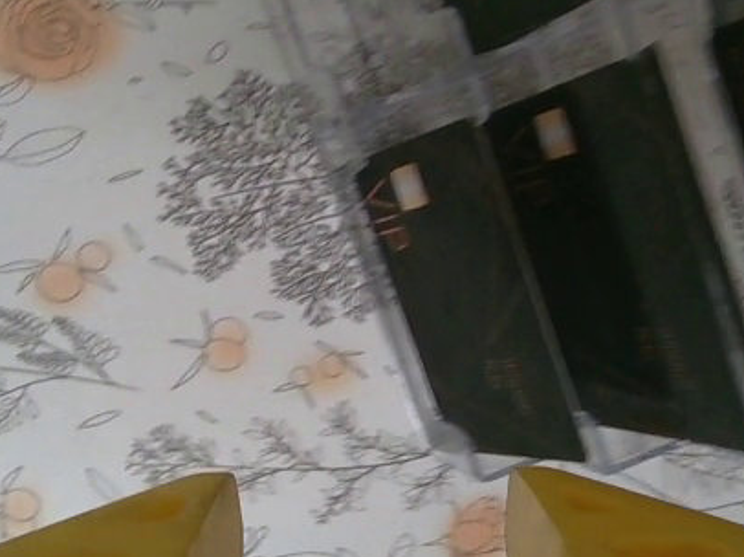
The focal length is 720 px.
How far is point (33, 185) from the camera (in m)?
0.190
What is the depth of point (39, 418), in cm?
19.0
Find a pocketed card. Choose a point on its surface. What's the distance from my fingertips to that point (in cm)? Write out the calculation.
Where the fingertips would meet: pixel (375, 502), depth ≈ 9.3 cm
Pocketed card: pixel (431, 189), depth ≈ 17.4 cm
Ahead = object depth − fingertip depth = 17.4 − 9.3 = 8.1 cm
Right of the fingertips ≈ 1.5 cm
Down from the fingertips ≈ -4.5 cm
Straight-line distance = √(ahead² + right² + down²) = √(8.1² + 1.5² + (-4.5)²) = 9.4 cm
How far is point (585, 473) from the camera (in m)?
0.217
